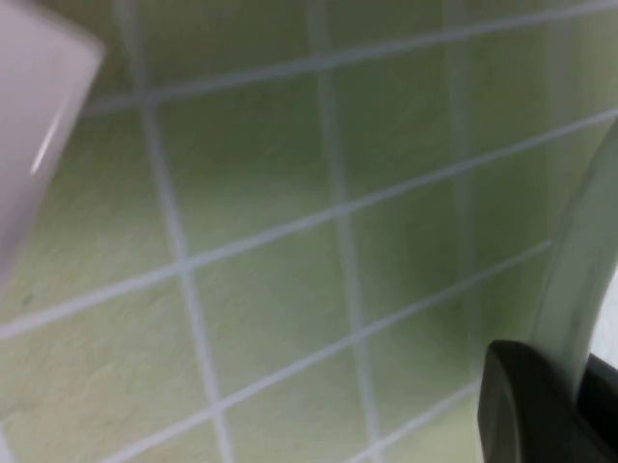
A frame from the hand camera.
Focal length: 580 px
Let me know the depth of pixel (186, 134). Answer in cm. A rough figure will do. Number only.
15
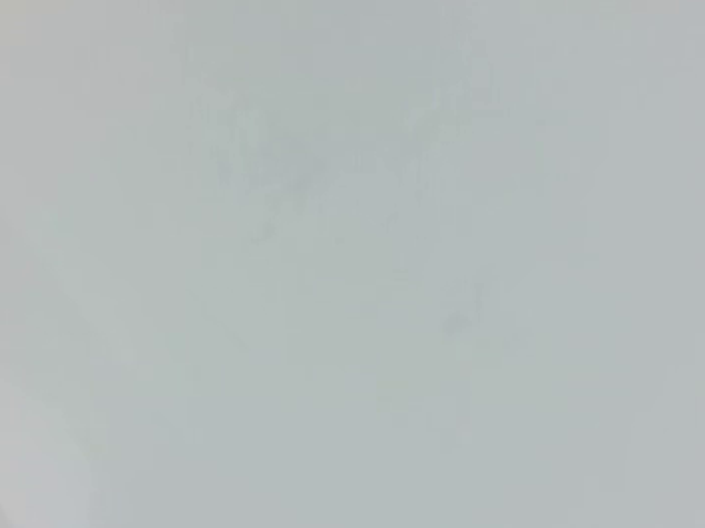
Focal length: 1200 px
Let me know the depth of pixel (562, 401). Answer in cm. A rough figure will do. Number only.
80
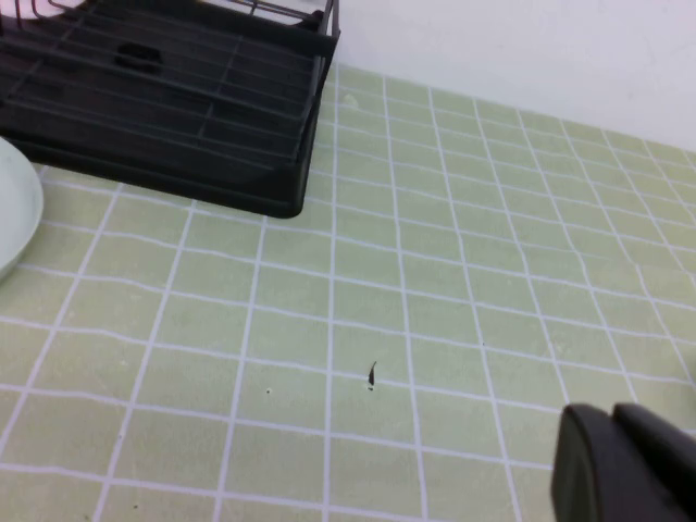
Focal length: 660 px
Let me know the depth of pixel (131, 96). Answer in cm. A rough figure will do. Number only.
46
